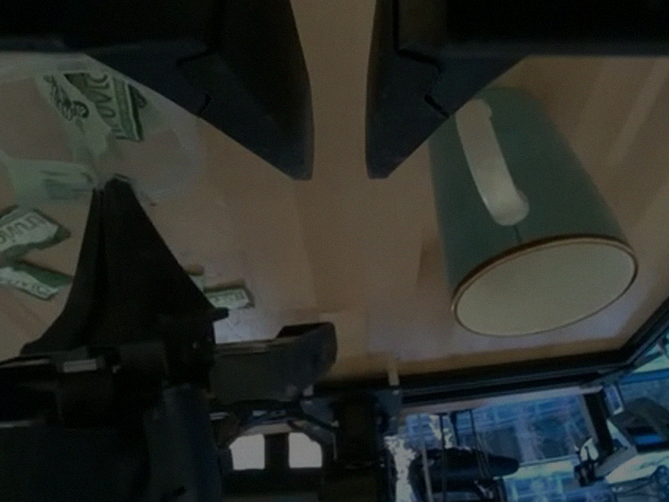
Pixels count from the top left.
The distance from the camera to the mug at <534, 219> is 0.220 metres.
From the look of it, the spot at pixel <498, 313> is 0.268 metres from the camera.
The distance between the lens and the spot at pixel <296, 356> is 0.204 metres.
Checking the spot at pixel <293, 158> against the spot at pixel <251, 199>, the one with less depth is the spot at pixel <293, 158>.
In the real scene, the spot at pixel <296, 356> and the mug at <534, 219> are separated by 0.119 metres, point to point.
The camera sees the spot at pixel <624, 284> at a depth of 0.243 metres.
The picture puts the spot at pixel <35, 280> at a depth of 0.412 metres.
